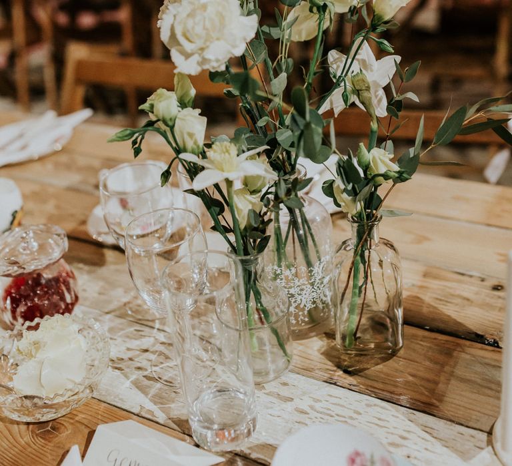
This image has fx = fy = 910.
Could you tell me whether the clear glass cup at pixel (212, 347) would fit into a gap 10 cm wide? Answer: yep
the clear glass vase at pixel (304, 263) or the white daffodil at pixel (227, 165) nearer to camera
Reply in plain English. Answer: Between the white daffodil at pixel (227, 165) and the clear glass vase at pixel (304, 263), the nearer to the camera turns out to be the white daffodil.
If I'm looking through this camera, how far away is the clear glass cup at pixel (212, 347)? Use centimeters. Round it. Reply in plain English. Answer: The camera is separated from the clear glass cup at pixel (212, 347) by 76 cm.
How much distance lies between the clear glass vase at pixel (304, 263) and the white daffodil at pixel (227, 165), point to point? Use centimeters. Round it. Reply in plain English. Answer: Measured point to point, the clear glass vase at pixel (304, 263) and the white daffodil at pixel (227, 165) are 19 cm apart.
